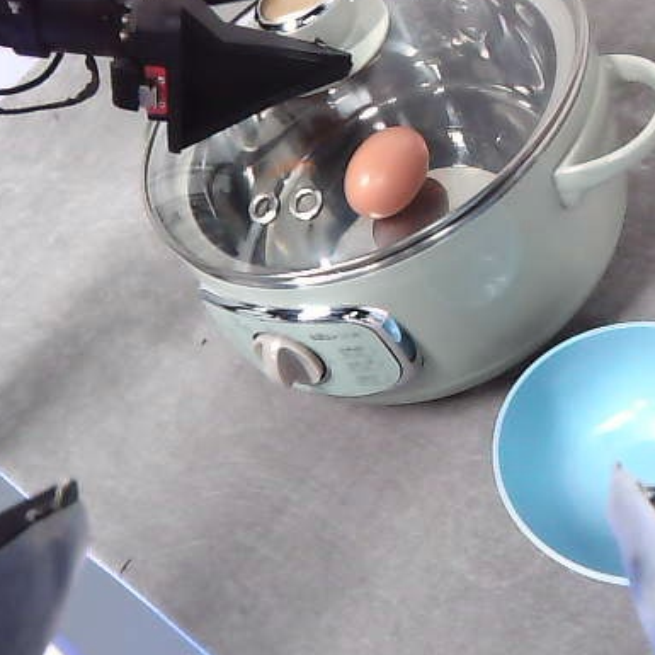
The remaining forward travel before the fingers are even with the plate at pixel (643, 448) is 21.0 cm.
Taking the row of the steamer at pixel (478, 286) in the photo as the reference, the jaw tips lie below it.
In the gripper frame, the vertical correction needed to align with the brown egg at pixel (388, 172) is 1.2 cm up.
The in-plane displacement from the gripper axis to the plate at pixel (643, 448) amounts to 13.8 cm right and 10.3 cm down.
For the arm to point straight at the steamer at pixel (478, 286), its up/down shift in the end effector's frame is 2.5 cm down.
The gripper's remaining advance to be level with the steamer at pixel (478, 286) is 21.8 cm.
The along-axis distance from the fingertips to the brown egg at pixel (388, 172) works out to 31.7 cm.
